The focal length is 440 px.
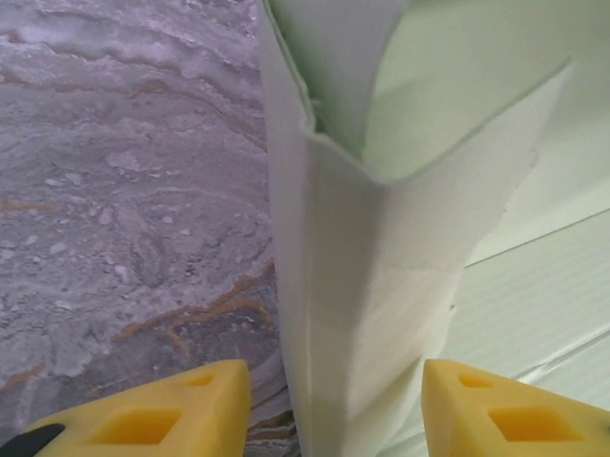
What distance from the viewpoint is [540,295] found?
0.147 metres

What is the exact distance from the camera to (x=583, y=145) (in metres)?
0.121

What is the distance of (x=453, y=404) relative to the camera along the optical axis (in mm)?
70

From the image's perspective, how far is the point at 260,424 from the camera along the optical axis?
0.122 m

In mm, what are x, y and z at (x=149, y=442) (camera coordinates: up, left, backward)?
(-36, 26, -75)

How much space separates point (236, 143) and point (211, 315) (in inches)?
2.51

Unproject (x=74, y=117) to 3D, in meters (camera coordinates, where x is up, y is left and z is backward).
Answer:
(0.038, 0.078, -0.151)

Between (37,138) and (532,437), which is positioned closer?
(532,437)

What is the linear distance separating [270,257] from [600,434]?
103 mm

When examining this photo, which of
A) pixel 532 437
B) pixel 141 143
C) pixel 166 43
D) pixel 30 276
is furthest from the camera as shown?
pixel 166 43

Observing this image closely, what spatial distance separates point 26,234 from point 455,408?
0.125m

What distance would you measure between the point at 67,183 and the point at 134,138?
2.6 cm

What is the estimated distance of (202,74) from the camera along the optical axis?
0.561 ft

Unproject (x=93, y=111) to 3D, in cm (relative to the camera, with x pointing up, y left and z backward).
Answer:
(4.1, 7.3, -15.3)

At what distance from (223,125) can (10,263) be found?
0.080 metres

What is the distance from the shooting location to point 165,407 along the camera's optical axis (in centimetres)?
7.2

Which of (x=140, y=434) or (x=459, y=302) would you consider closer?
(x=140, y=434)

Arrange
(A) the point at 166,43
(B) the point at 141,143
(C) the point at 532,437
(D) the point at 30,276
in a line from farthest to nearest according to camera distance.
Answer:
(A) the point at 166,43 > (B) the point at 141,143 > (D) the point at 30,276 > (C) the point at 532,437

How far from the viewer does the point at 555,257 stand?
0.508ft

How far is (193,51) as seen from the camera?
0.175 m

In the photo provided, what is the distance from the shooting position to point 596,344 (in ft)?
0.467

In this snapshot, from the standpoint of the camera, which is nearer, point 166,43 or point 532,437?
point 532,437

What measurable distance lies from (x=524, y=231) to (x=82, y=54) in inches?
6.76
